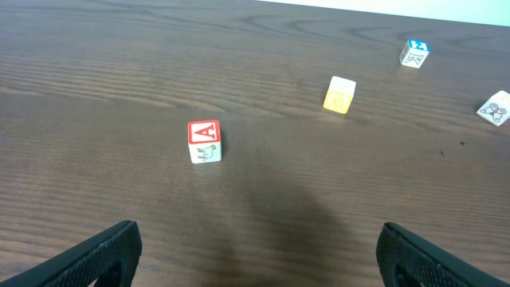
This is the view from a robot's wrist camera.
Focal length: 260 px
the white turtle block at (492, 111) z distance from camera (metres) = 0.330
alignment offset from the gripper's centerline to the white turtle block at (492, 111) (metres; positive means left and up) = -0.305, -0.035
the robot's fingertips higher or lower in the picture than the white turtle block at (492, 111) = lower
